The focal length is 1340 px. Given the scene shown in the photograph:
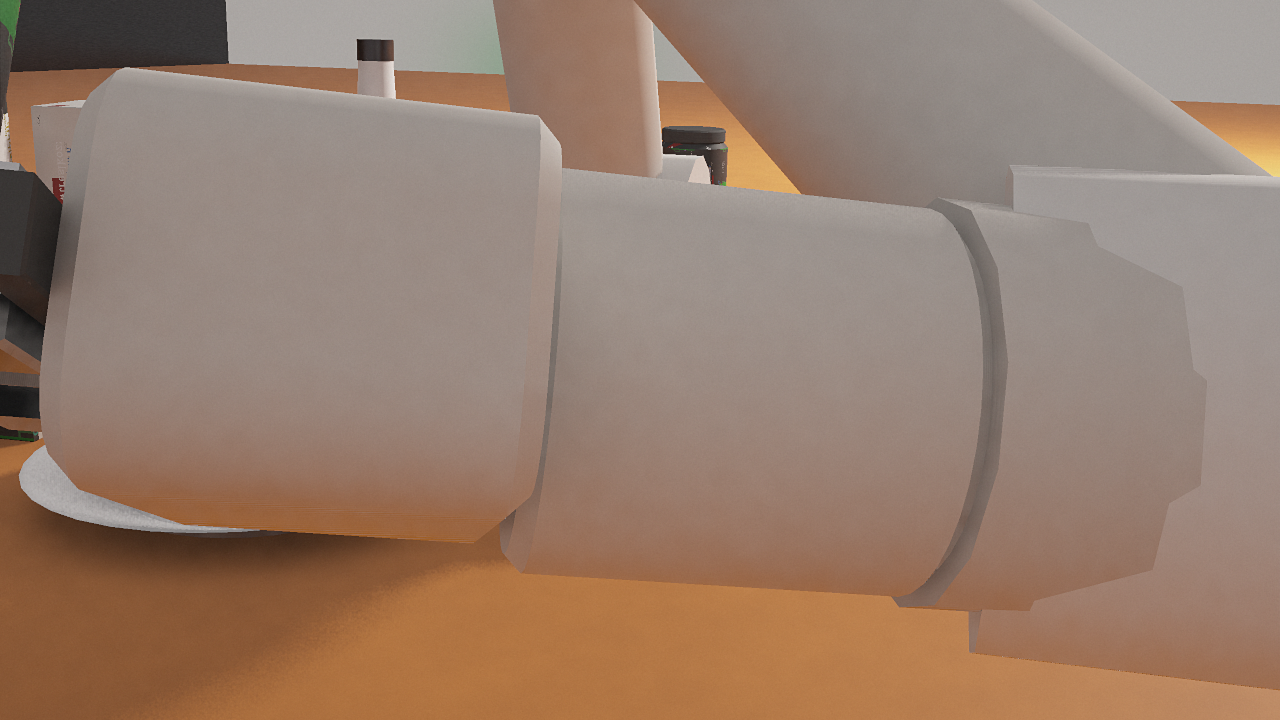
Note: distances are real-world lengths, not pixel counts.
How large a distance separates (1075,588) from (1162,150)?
0.09 metres

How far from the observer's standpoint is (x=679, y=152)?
1.47 m

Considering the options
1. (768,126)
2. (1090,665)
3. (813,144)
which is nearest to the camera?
(1090,665)

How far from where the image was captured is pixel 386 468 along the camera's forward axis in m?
0.17

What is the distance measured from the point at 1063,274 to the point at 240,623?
0.45 metres

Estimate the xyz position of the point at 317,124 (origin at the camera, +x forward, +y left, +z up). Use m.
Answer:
(0.172, 0.041, 0.030)

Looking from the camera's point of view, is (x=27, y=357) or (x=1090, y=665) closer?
(x=27, y=357)

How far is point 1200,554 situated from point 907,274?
6.5 cm

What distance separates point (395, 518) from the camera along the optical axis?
196mm

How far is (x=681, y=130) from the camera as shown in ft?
4.82

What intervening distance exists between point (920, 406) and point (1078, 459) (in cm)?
2.6

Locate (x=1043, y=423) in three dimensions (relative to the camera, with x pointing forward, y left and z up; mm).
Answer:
(206, -62, -10)

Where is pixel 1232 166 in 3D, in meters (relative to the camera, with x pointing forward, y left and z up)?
(0.257, -0.114, 0.037)

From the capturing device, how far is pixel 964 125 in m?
0.28

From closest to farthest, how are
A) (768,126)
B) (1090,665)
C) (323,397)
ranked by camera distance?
(323,397) < (1090,665) < (768,126)

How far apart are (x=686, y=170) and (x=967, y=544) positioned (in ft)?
1.57

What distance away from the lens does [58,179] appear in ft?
4.14

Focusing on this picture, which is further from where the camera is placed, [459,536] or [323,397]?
[459,536]

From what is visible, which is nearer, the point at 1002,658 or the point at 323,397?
the point at 323,397

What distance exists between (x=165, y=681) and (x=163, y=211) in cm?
40.1

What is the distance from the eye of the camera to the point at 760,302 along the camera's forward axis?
0.665 feet

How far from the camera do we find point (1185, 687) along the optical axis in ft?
1.75

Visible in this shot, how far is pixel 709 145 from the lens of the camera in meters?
1.48
